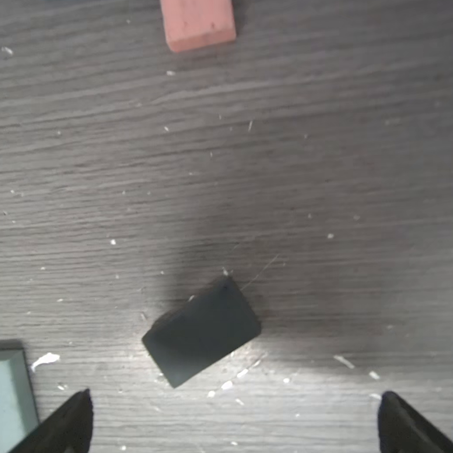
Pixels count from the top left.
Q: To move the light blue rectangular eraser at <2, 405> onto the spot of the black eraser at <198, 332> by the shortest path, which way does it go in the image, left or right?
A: right
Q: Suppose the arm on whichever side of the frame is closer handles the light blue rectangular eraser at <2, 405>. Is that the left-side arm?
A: yes
